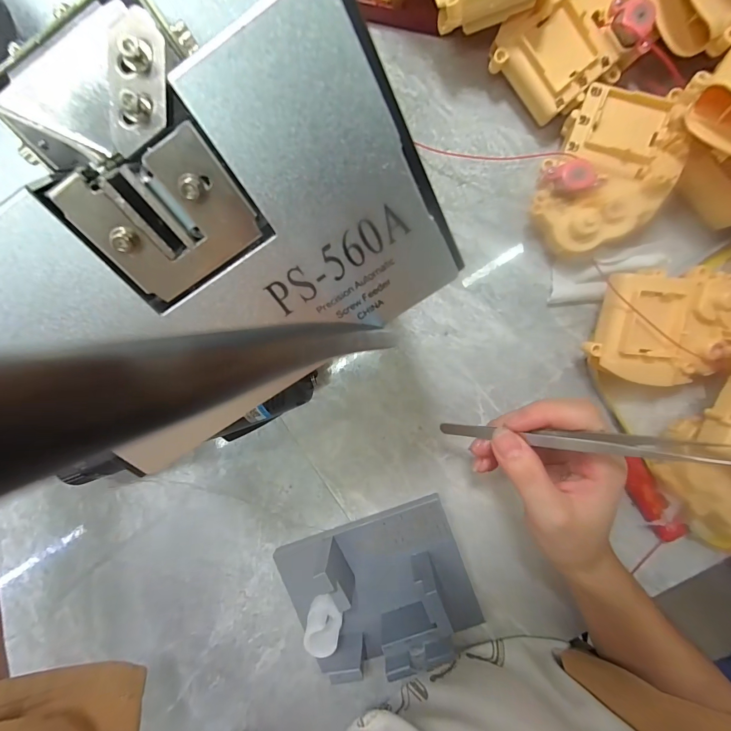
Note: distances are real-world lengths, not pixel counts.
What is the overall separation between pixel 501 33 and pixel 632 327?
0.653ft

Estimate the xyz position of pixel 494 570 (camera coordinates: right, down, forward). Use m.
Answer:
(0.103, 0.164, 0.283)

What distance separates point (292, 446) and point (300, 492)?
0.04m

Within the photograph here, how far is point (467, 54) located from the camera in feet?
0.81

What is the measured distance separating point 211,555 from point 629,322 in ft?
1.15

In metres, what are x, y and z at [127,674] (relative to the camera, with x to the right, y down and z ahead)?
(-0.157, 0.204, 0.233)

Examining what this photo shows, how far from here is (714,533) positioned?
254mm

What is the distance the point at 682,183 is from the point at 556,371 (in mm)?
146

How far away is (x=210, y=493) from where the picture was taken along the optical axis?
28.7 cm

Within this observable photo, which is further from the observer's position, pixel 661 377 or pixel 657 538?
pixel 657 538

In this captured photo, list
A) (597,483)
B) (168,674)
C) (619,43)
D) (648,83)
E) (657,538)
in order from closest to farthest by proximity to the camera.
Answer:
(597,483), (619,43), (648,83), (657,538), (168,674)

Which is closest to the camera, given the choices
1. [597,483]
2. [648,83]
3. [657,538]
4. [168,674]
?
[597,483]

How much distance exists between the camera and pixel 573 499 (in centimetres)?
19.3

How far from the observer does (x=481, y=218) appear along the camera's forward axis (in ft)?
0.84

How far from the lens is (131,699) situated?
9.02 inches

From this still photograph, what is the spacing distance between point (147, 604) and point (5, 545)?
12.8cm

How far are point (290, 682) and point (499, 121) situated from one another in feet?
1.54

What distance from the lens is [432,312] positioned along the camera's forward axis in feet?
0.87

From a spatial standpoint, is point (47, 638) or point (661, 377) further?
point (47, 638)

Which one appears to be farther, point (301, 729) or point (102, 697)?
point (301, 729)

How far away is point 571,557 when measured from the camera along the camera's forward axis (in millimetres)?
201

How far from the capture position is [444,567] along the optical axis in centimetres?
27.2

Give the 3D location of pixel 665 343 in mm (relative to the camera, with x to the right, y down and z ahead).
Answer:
(191, -14, 225)
